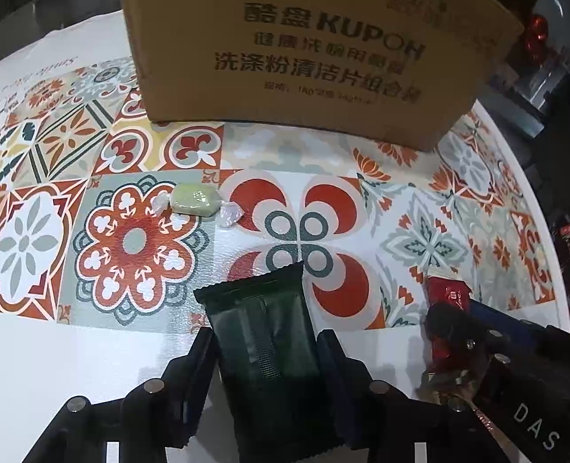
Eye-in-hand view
distance from camera to the pale green wrapped candy at (196,198): 5.6 inches
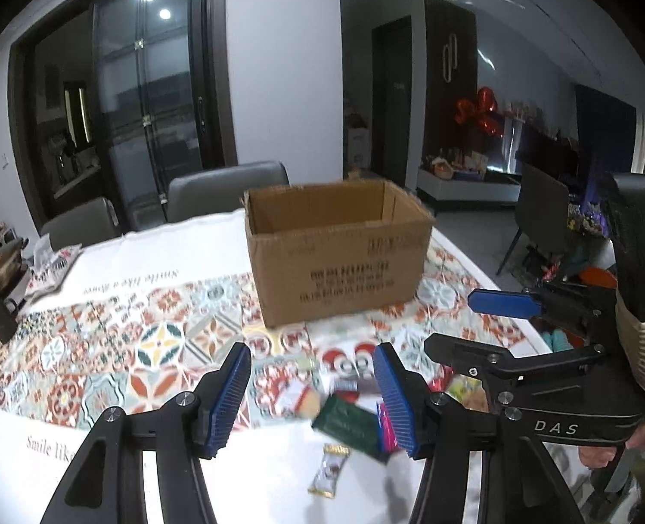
distance from camera to the spot at pixel (255,169): 28.6 inches
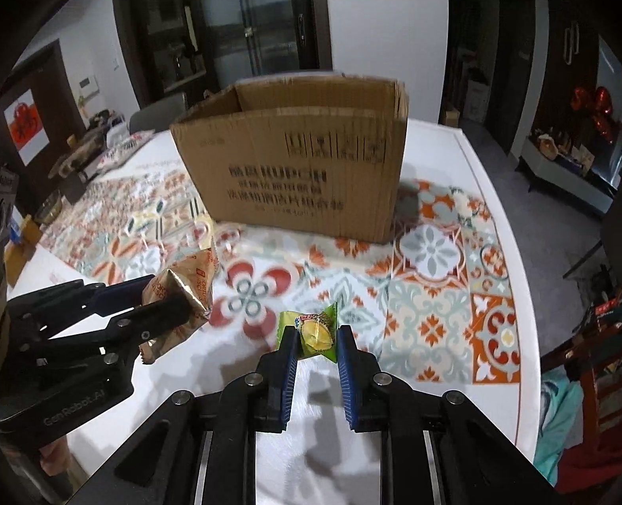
distance from camera to the tile-patterned cloth at (432,296): 8.7 inches
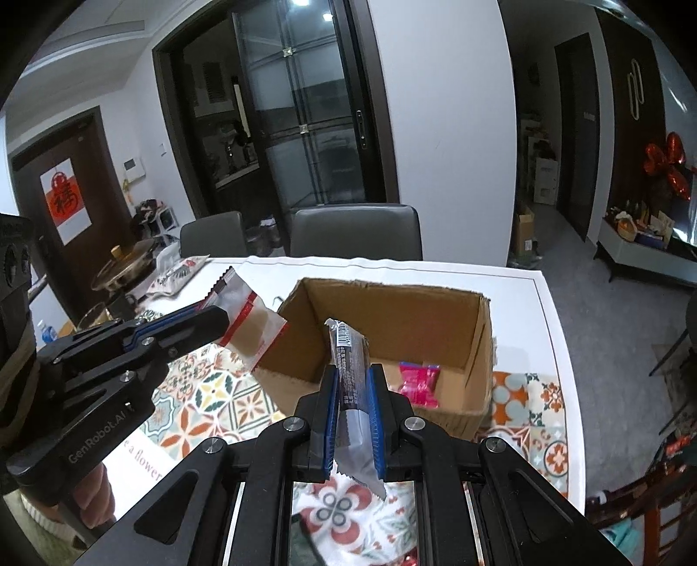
distance from camera to the dark wrapped bar at (349,362): 5.2 inches
